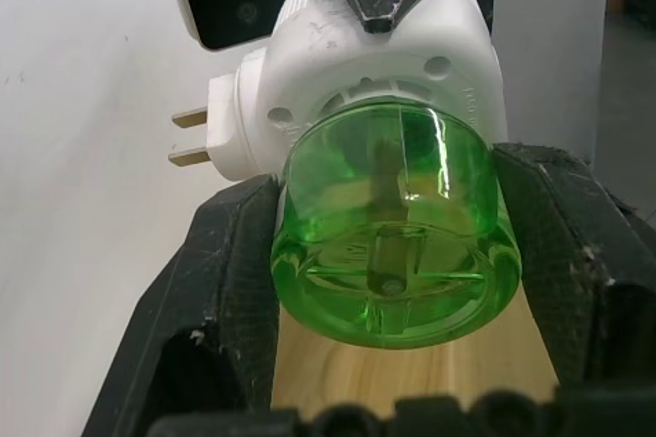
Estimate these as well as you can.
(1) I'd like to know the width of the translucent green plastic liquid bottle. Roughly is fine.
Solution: That'd be about 0.04 metres.
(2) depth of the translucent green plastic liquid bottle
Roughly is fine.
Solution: Somewhere near 0.09 metres.
